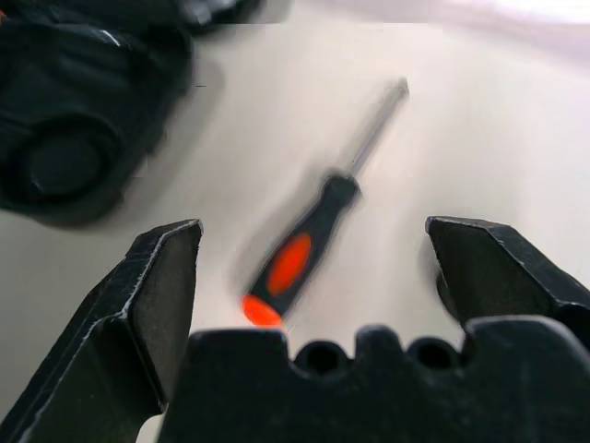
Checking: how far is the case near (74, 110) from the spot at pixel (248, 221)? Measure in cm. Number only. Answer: 11.2
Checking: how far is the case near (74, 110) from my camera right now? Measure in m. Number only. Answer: 0.196
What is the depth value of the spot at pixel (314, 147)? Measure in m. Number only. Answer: 0.226
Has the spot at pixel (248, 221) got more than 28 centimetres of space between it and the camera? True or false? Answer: False
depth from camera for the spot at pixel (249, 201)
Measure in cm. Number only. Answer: 20.5
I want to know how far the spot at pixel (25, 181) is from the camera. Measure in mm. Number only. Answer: 178
